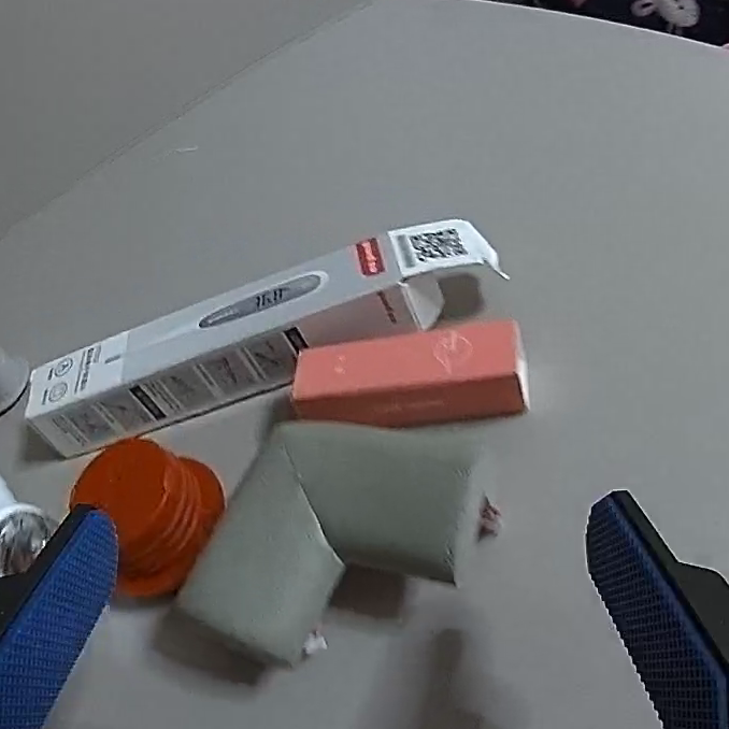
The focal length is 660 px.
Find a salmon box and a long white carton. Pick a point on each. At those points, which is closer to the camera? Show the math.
Salmon box: at (414, 377), depth ≈ 17.8 cm
Long white carton: at (242, 340), depth ≈ 20.3 cm
Compare the depths: 17.8 < 20.3
Answer: salmon box
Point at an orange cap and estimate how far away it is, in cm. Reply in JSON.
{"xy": [152, 511], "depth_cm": 15.9}
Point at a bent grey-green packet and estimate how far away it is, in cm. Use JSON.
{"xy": [339, 531], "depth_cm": 14.3}
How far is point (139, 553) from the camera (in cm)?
15.8
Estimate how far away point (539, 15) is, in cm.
35.7
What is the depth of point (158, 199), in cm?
34.7
